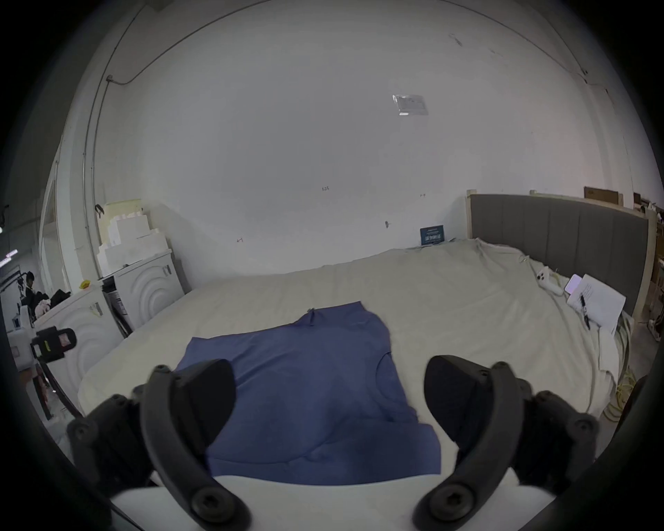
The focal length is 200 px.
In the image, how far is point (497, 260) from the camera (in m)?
0.673

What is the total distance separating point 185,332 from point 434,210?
1.526m

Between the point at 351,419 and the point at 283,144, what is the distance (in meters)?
1.343

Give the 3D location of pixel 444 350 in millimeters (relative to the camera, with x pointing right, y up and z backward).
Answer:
(260, -195, -382)

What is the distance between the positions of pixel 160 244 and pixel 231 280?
680 mm

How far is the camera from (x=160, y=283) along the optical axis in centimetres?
102.6

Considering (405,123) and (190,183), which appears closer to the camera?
(405,123)

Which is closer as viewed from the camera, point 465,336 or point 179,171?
point 465,336

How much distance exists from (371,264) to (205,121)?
1555mm

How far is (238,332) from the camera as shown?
61.0cm

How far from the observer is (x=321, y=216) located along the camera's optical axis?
120.0cm

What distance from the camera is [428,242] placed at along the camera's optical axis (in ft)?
4.021

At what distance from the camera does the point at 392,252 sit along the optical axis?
1162 mm

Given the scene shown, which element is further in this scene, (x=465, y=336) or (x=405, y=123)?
(x=405, y=123)

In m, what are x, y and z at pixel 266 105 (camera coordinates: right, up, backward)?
(-0.435, 1.064, -0.974)

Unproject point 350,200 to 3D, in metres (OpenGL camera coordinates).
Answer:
(0.113, 0.402, -1.166)

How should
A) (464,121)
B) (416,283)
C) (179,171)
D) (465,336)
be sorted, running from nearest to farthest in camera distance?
(465,336), (416,283), (464,121), (179,171)

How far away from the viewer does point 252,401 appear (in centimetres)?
32.7

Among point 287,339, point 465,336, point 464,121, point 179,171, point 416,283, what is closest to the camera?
point 465,336

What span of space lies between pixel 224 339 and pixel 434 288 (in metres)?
0.749

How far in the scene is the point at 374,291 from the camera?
729 mm

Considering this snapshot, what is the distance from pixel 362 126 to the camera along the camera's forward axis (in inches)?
40.23

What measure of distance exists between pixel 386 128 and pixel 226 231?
4.169 feet
